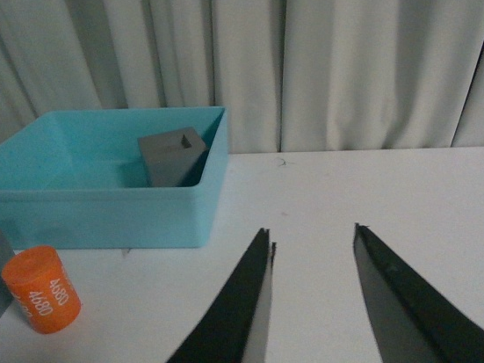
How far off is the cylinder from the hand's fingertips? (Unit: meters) 0.326 m
